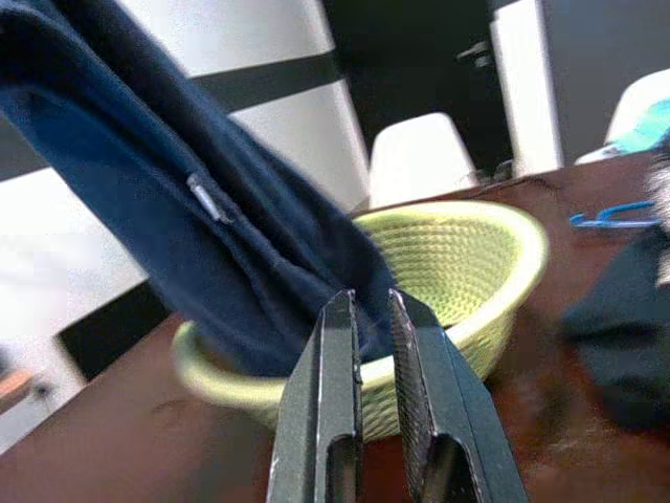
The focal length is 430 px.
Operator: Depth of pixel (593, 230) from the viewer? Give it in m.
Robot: 0.445
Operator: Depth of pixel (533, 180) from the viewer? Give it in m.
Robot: 0.677
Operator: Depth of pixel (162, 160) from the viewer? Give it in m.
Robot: 0.225
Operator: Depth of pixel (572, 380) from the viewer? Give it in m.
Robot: 0.260
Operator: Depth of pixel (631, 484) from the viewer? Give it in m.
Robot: 0.194
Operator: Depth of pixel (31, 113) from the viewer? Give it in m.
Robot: 0.208
